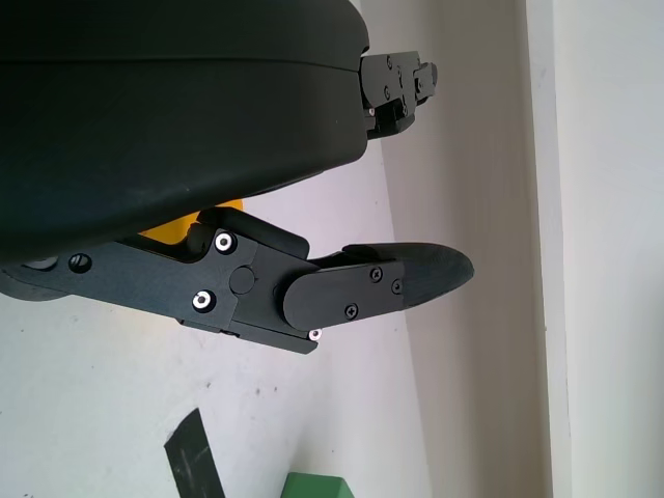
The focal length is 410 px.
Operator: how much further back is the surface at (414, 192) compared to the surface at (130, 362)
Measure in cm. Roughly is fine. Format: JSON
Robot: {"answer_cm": 40}
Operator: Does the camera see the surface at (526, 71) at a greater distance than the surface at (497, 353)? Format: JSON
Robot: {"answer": false}
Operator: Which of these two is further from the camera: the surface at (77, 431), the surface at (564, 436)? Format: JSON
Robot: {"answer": "surface at (564, 436)"}
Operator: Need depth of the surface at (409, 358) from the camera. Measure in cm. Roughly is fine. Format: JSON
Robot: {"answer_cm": 66}
